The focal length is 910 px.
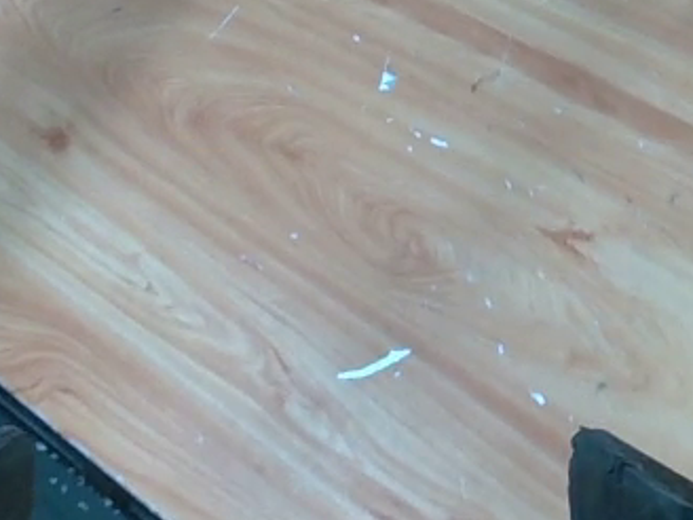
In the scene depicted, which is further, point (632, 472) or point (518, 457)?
point (518, 457)

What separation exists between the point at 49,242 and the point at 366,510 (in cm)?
20.9

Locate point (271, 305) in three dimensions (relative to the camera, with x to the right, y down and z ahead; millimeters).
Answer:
(-34, 22, 417)

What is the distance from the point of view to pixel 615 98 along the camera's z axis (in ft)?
1.34

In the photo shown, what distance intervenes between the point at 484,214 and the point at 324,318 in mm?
85

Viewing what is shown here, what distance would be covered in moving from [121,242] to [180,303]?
46 millimetres

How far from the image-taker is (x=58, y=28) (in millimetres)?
494

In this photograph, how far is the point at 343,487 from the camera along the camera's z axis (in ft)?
1.26

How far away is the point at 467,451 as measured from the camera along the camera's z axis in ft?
1.24

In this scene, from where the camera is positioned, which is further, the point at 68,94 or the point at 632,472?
the point at 68,94

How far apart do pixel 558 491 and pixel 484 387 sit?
5.2 centimetres

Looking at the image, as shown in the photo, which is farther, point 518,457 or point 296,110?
point 296,110

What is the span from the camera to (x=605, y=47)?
0.42m

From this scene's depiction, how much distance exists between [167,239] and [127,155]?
0.172ft

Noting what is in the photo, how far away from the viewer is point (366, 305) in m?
0.41

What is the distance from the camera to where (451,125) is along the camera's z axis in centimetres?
42.3

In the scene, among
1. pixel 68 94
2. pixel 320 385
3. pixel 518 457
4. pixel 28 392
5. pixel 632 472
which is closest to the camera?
pixel 632 472

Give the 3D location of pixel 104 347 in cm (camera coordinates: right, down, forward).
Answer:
(-11.6, 4.2, 43.1)

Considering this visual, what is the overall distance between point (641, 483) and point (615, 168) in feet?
1.00

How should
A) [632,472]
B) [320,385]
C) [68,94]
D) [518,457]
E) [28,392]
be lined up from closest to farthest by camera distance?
[632,472]
[518,457]
[320,385]
[28,392]
[68,94]

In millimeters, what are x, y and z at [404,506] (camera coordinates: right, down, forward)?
(24, 104, 376)

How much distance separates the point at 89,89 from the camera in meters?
0.48

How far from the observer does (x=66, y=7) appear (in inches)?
19.57
